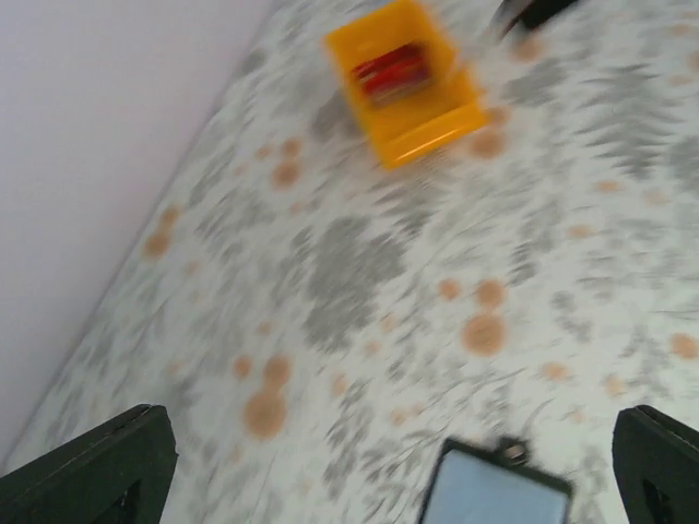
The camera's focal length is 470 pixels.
**Question:** i need the depth for the surface at 220,320
1) 235.0 centimetres
2) 110.5 centimetres
3) 51.9 centimetres
4) 500.1 centimetres
**Answer:** 3)

**Question:** i need the depth for the surface at 508,42
1) 114.7 centimetres
2) 56.6 centimetres
**Answer:** 2)

**Question:** i need the depth for the surface at 545,378
1) 23.3 centimetres
2) 39.1 centimetres
3) 65.7 centimetres
4) 13.9 centimetres
**Answer:** 2)

**Question:** i need the depth for the surface at 691,144
1) 43.7 centimetres
2) 86.2 centimetres
**Answer:** 1)

**Question:** i need the depth for the surface at 143,274
1) 58.1 centimetres
2) 98.5 centimetres
**Answer:** 1)

**Question:** i need the depth for the surface at 588,447
1) 74.3 centimetres
2) 8.4 centimetres
3) 17.4 centimetres
4) 35.9 centimetres
**Answer:** 4)

**Question:** Can you tell how far the surface at 108,52 is from the camera?
1) 52.6 centimetres
2) 86.9 centimetres
**Answer:** 1)

**Question:** So how far is the surface at 220,320 from the surface at 108,52?
1) 16.3 centimetres
2) 31.2 centimetres
**Answer:** 2)

